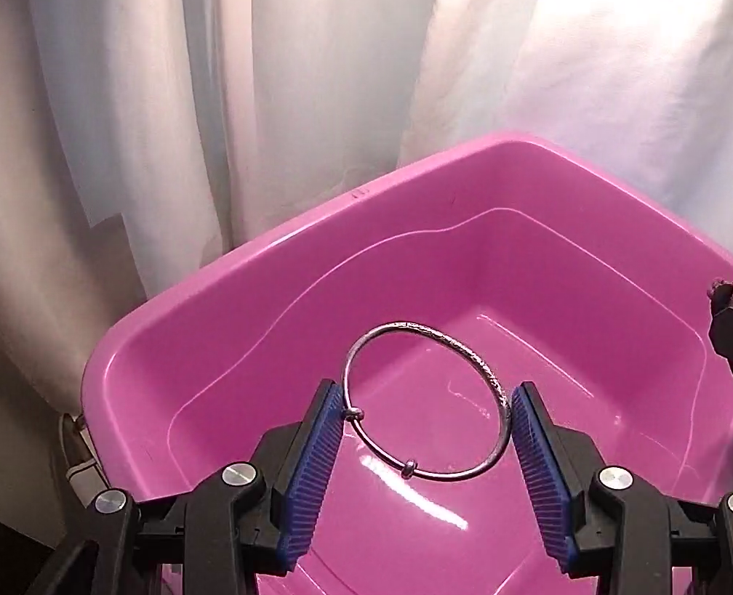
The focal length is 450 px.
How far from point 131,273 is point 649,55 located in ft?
1.53

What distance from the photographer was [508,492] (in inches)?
12.49

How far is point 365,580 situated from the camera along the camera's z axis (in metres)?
0.27

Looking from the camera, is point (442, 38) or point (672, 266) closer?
point (672, 266)

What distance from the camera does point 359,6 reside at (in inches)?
13.28

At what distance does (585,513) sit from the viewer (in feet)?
0.22

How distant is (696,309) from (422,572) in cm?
28.1

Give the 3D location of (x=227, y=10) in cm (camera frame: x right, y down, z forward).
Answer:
(-10.3, -19.5, 25.2)

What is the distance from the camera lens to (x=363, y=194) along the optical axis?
260 millimetres

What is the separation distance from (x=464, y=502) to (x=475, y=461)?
37 mm

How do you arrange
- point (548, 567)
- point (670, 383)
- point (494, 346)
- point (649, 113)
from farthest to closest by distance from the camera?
point (494, 346)
point (670, 383)
point (548, 567)
point (649, 113)

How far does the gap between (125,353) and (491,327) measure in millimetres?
336

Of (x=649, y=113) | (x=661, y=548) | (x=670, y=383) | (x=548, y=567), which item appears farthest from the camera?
(x=670, y=383)

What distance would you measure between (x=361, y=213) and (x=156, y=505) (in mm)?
213

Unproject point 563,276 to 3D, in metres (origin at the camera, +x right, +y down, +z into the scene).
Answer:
(0.167, -0.017, 0.353)

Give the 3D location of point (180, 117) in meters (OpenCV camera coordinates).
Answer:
(-0.136, -0.125, 0.281)

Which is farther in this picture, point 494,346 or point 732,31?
point 494,346

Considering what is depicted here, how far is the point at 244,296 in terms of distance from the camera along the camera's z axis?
0.766 feet

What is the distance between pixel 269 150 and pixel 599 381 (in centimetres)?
36.1

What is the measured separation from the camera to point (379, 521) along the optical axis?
303mm

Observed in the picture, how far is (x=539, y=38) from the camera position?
0.26 metres

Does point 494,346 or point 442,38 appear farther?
point 494,346

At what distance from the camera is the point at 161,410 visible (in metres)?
0.22
